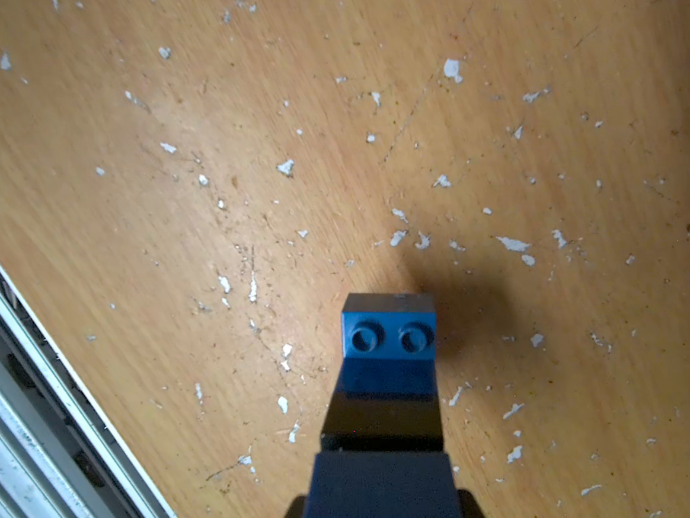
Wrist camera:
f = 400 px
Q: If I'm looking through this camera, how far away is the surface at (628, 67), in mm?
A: 154 mm
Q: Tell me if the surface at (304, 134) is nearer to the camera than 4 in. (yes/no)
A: no
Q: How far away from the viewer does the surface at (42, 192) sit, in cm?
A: 19.8 cm
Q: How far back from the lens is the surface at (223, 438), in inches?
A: 8.6 in
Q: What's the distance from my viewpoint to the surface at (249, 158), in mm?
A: 181 mm
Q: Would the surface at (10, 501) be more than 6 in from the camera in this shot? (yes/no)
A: yes
